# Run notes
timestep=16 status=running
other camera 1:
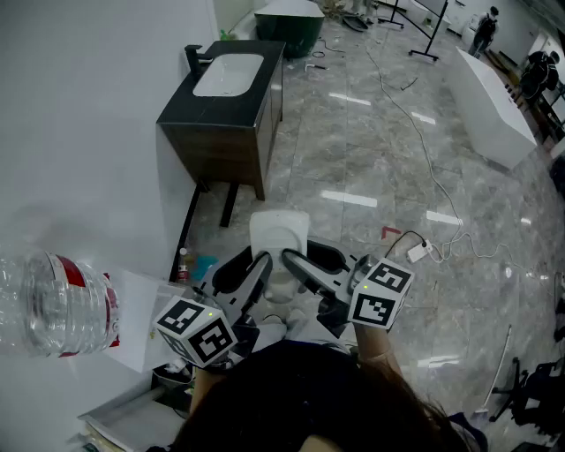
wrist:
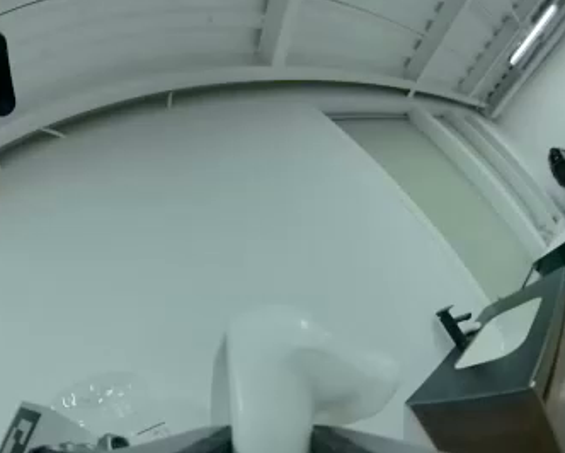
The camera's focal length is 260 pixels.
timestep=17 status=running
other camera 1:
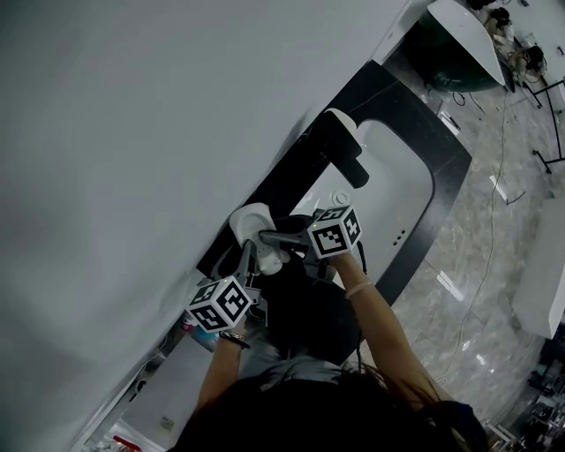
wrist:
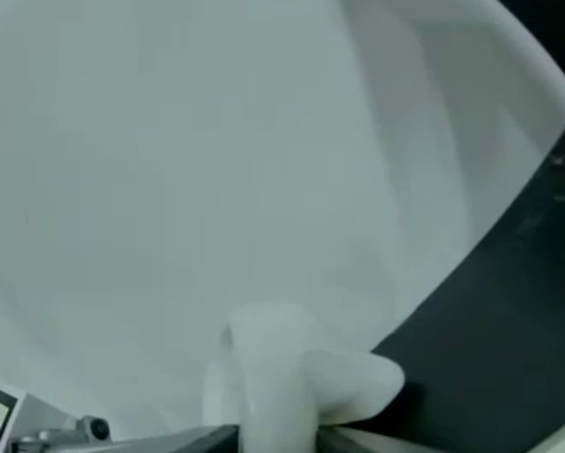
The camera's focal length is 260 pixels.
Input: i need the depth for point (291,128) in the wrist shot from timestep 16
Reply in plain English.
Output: The depth of point (291,128) in the wrist shot from timestep 16 is 1.566 m.
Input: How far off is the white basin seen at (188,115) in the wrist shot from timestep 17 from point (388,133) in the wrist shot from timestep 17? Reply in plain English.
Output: A straight line from point (388,133) in the wrist shot from timestep 17 to the white basin seen at (188,115) in the wrist shot from timestep 17 would be 0.108 m long.
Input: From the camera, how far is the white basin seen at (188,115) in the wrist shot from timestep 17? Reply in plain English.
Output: Looking through the camera, the white basin seen at (188,115) in the wrist shot from timestep 17 is about 0.142 m away.
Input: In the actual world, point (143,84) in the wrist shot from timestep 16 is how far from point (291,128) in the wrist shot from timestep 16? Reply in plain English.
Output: Point (143,84) in the wrist shot from timestep 16 and point (291,128) in the wrist shot from timestep 16 are 0.855 m apart.
